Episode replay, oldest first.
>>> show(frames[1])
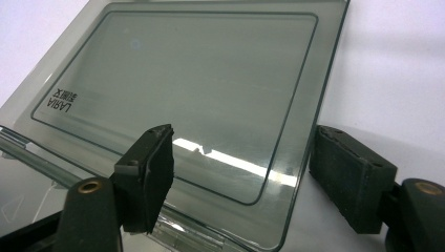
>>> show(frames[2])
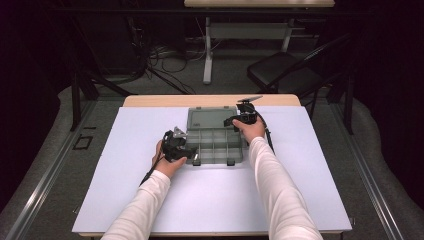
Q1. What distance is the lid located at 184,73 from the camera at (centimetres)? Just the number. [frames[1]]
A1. 14.6

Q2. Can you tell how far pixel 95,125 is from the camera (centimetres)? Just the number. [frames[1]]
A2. 15.7

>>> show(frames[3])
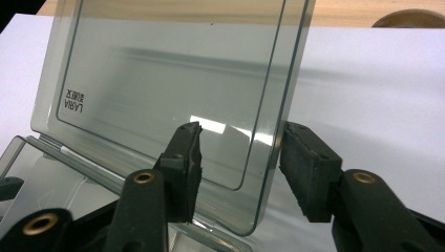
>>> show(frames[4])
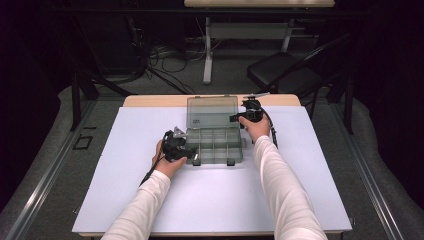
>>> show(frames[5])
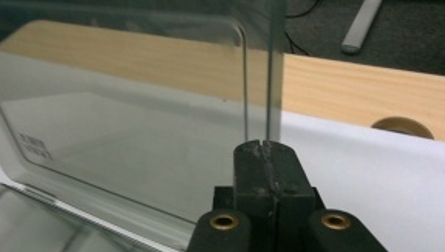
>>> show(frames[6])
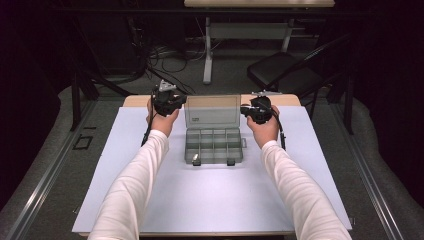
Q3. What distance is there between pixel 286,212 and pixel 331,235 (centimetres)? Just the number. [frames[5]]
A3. 1.5

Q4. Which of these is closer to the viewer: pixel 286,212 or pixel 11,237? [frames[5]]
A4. pixel 286,212

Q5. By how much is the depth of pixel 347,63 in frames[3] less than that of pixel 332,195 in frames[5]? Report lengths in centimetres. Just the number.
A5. 7.5

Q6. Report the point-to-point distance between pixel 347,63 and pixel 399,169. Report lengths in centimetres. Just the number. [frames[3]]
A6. 6.9

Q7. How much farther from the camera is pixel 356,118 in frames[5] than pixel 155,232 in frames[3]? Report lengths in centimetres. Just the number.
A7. 23.8

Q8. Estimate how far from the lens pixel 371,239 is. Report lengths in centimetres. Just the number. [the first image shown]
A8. 7.9

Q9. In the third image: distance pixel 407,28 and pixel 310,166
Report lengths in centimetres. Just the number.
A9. 16.3

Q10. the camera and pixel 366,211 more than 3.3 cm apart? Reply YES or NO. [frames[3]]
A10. YES

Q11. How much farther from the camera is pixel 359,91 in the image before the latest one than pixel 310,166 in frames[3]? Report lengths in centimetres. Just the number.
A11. 23.6

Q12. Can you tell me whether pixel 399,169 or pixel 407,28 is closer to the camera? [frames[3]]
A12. pixel 399,169

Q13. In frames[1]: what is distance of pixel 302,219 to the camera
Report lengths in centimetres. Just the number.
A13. 10.1

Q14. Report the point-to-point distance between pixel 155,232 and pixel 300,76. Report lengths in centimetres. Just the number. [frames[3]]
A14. 13.5

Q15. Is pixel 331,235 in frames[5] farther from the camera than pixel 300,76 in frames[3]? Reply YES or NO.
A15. NO

